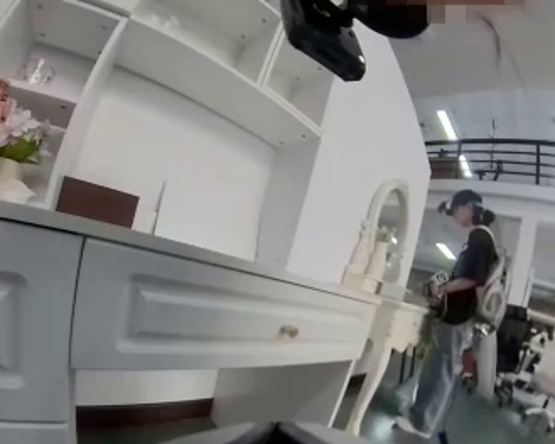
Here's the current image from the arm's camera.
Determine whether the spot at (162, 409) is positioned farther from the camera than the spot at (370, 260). No
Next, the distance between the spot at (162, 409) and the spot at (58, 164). ~0.90 meters
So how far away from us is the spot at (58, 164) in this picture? ~0.45 meters
